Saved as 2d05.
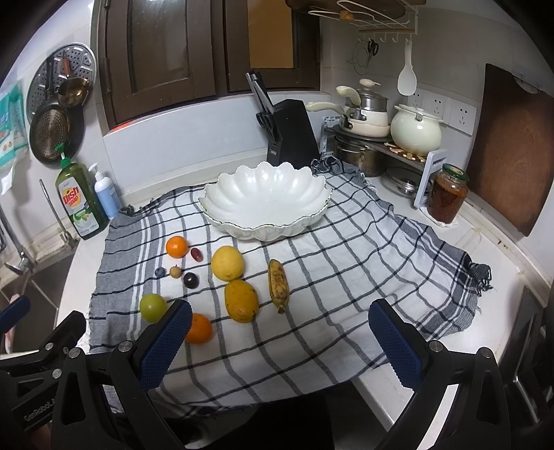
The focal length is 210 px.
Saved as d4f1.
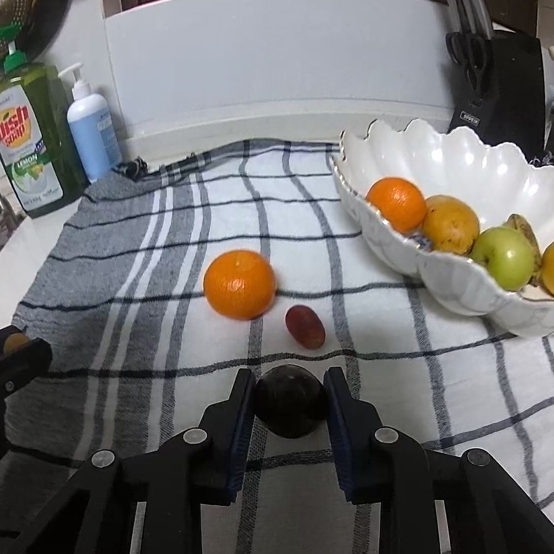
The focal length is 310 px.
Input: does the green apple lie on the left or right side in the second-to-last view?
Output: left
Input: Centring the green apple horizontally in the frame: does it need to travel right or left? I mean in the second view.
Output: left
